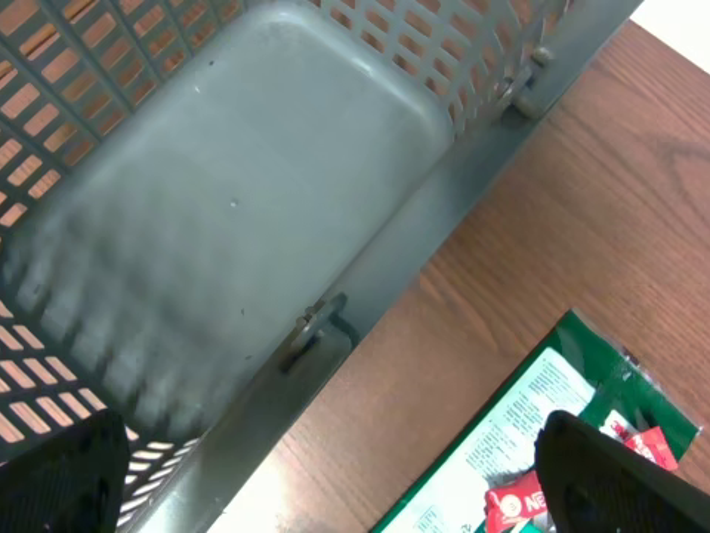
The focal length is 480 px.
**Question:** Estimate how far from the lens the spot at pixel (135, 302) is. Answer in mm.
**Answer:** about 385 mm

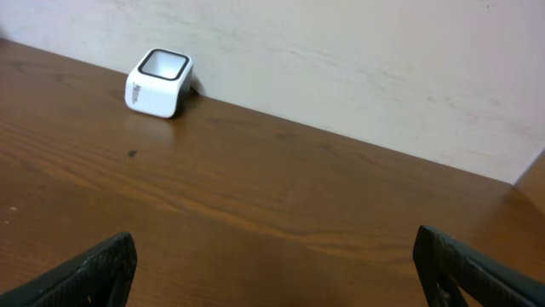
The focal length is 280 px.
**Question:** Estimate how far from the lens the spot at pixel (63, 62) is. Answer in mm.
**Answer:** about 573 mm

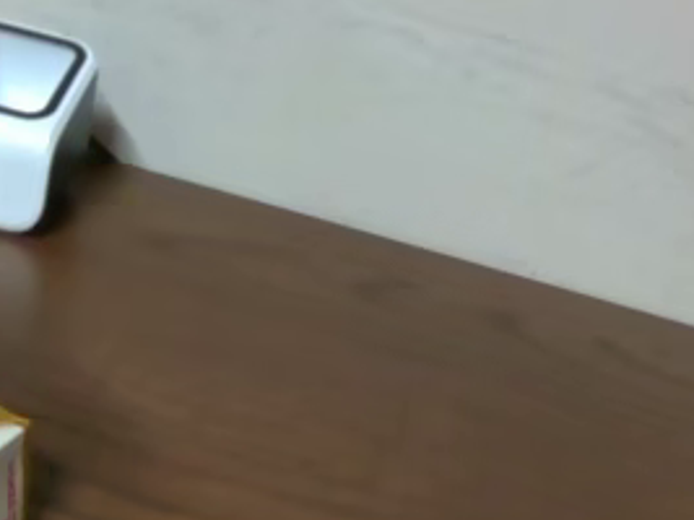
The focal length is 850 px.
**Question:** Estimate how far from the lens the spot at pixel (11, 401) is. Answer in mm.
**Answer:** about 358 mm

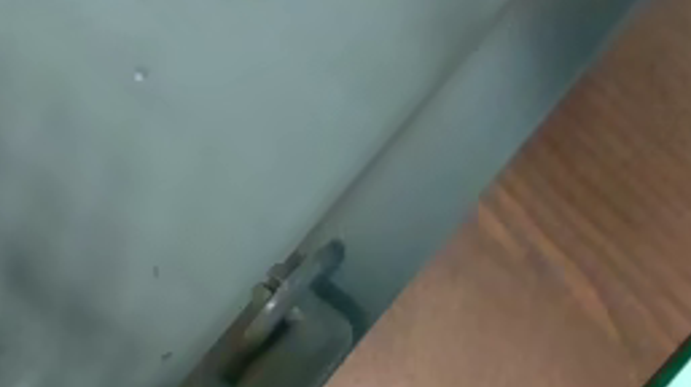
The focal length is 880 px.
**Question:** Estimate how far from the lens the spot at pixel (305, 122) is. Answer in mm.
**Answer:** about 411 mm

